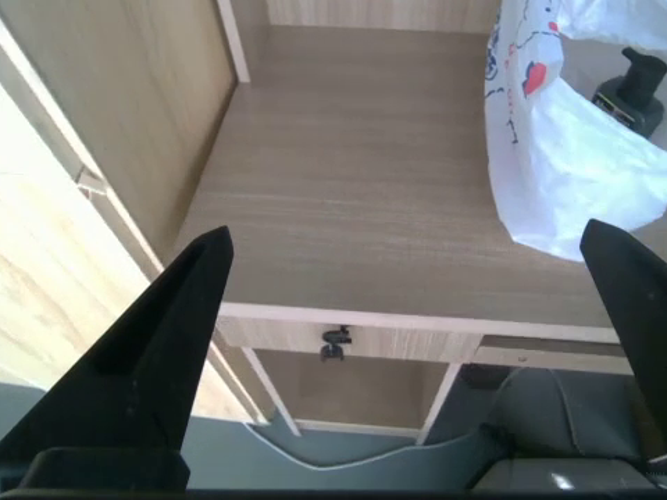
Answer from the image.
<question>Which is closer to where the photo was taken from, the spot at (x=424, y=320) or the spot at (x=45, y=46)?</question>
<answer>spot at (x=45, y=46)</answer>
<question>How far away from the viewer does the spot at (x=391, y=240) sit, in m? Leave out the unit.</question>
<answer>0.450</answer>
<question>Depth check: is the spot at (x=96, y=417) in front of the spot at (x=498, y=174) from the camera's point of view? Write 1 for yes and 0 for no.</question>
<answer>1</answer>
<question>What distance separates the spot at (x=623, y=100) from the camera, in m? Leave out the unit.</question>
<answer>0.414</answer>
